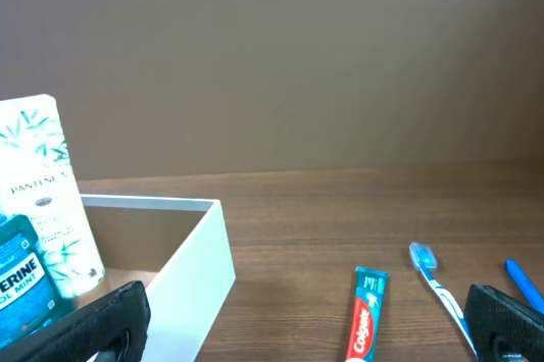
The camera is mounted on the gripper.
<question>Horizontally speaking, is the teal mouthwash bottle at <29, 306> between the toothpaste tube and the right edge of the image?
a) yes
b) no</question>
<answer>b)</answer>
<question>Suppose the picture is shown in a mirror. Does the toothpaste tube then appear on the right?
a) yes
b) no</question>
<answer>b)</answer>
<question>To bring the teal mouthwash bottle at <29, 306> within the gripper's grasp, should the gripper travel toward the camera image's left side?
a) yes
b) no</question>
<answer>a)</answer>
